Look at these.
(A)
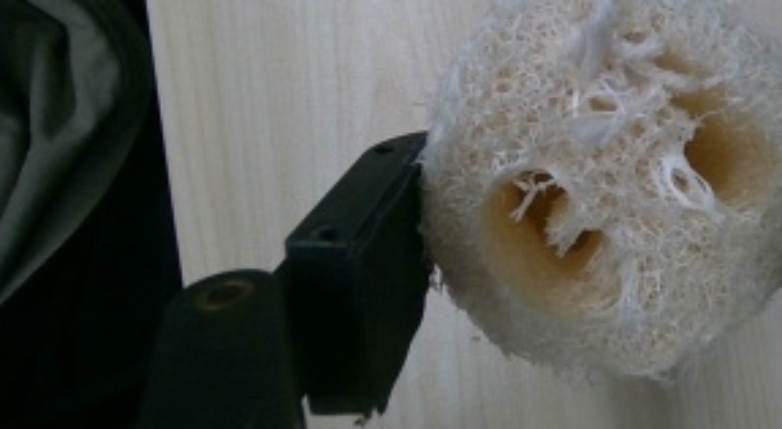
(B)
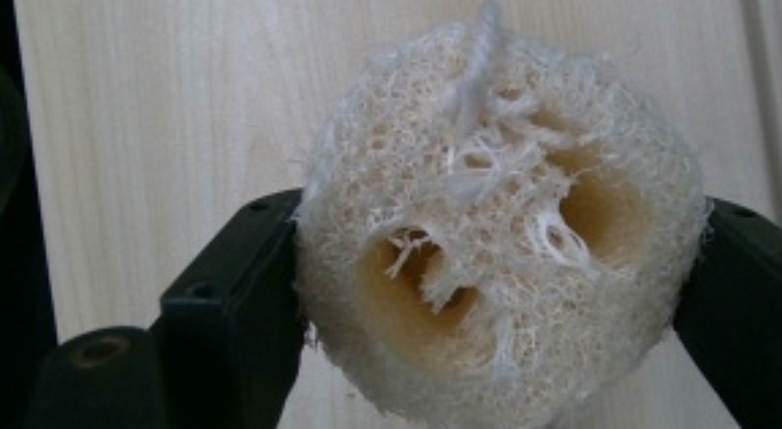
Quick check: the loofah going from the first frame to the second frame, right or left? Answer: Left.
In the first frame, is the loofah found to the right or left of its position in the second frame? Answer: Right.
